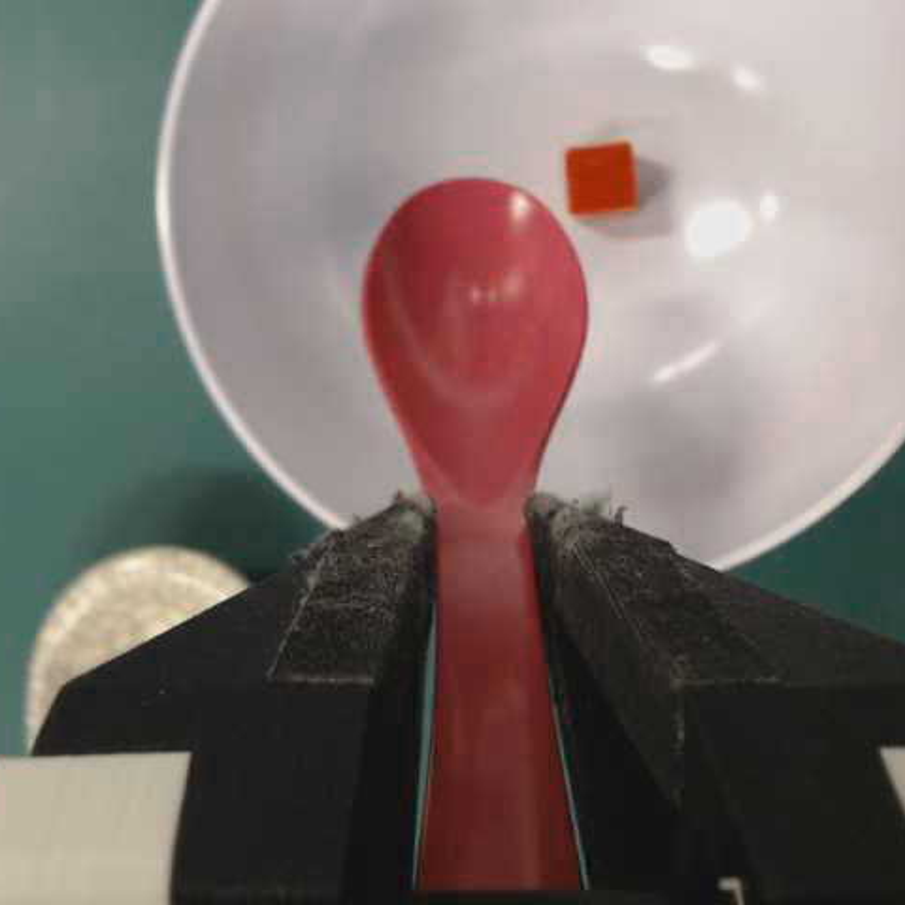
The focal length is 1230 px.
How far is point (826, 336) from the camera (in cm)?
24.1
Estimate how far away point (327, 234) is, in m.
0.265
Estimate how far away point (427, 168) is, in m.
0.276
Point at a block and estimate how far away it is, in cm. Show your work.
Pixel: (602, 178)
Edge pixels: (566, 180), (638, 180)
Size in pixels = 638 - 566 = 72 px
Physical size ≈ 1.5 cm
Distance = focal length × physical size / size in pixels = 1230 × 1.5 / 72 = 25.6 cm
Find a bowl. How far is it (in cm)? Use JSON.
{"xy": [806, 340], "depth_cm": 24.7}
